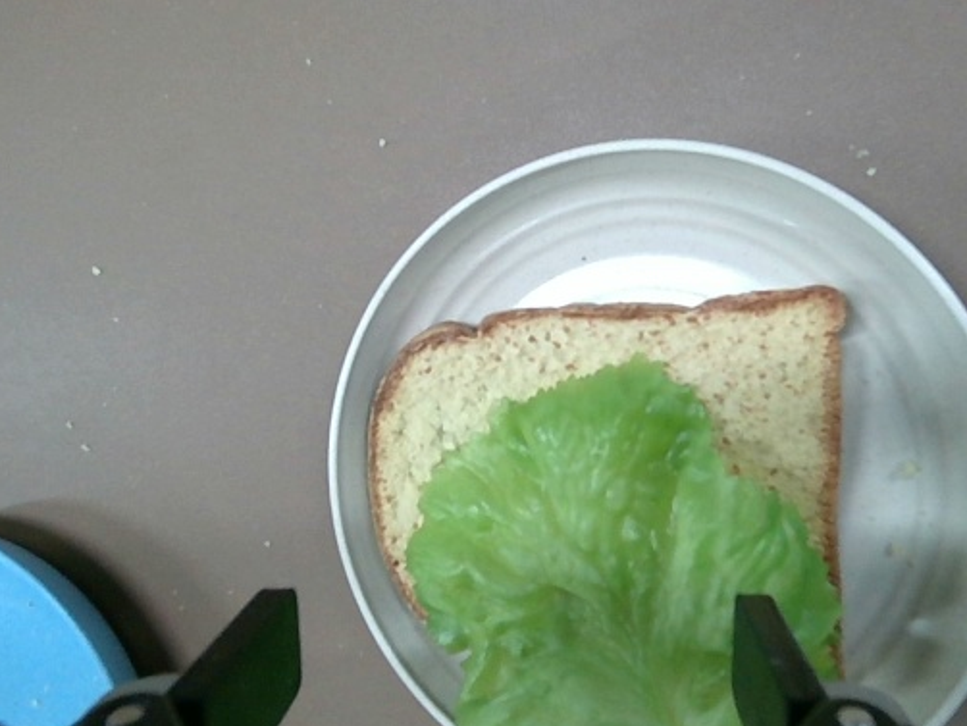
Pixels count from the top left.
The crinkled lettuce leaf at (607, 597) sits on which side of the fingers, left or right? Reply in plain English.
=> To reach the crinkled lettuce leaf at (607, 597), the hand has to go right.
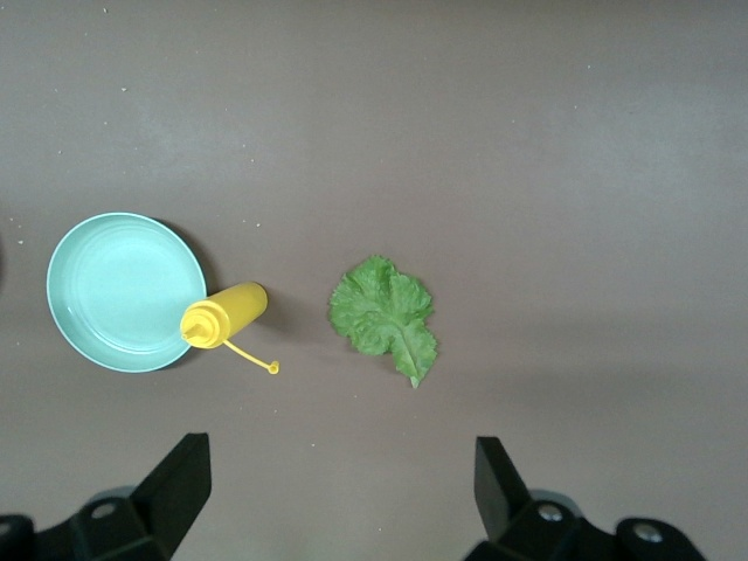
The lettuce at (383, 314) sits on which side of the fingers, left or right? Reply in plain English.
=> To reach the lettuce at (383, 314), the hand has to go right.
